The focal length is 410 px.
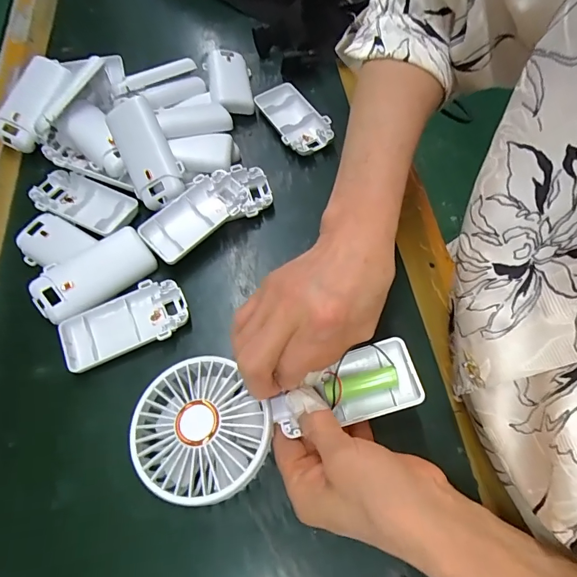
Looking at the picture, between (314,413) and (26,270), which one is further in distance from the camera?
(26,270)

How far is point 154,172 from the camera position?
365mm

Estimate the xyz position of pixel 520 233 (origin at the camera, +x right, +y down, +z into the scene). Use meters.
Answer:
(0.124, -0.029, 0.217)

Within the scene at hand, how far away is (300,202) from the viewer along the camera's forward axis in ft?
1.283

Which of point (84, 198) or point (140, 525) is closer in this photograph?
point (140, 525)

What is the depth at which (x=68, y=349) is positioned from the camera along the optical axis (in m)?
0.309

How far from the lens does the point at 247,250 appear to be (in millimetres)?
359

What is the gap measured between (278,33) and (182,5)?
0.209 m

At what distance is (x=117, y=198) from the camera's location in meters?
0.375

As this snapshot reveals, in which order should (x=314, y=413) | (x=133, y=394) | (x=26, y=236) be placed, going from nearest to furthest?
1. (x=314, y=413)
2. (x=133, y=394)
3. (x=26, y=236)

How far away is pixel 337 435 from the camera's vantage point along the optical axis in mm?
226

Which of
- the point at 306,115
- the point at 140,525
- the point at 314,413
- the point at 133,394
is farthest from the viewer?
the point at 306,115

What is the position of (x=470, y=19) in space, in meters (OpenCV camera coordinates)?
(0.112, -0.165, 0.249)

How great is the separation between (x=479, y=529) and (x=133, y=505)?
21.4 cm

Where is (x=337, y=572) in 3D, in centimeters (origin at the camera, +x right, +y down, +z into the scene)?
(3.0, 17.5, 25.0)

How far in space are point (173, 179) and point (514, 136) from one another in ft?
0.856

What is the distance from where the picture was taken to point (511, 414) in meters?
0.226

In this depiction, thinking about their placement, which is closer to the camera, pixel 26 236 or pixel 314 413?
pixel 314 413

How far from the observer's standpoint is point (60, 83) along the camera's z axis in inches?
15.79

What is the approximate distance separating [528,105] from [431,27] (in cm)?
11.5

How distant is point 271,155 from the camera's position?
16.04 inches

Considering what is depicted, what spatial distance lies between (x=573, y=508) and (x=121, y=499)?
26.3 centimetres
